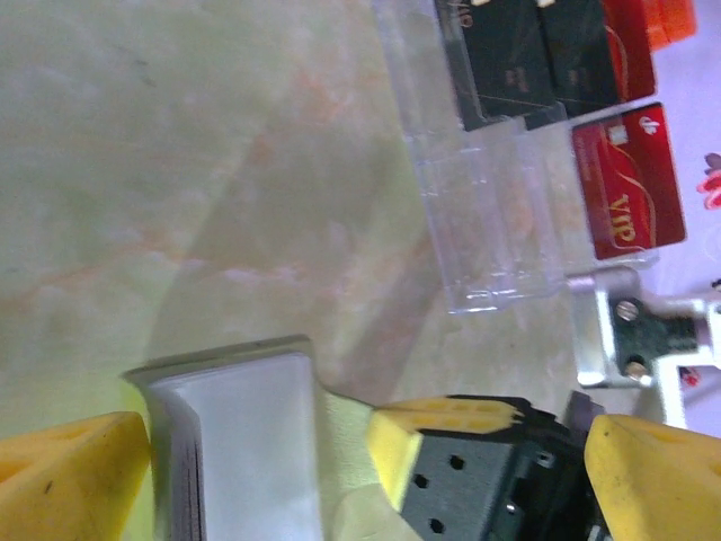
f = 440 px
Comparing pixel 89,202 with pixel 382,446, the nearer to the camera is pixel 89,202.
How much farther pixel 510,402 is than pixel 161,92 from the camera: 0.028 m.
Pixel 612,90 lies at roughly 0.261 m from the camera.
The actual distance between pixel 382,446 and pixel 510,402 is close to 0.061 m.
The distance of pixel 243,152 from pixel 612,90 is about 0.220 m.
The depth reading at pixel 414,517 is 0.172 m.
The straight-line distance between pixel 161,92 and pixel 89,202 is 0.052 m.
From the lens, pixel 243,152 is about 0.193 m away.
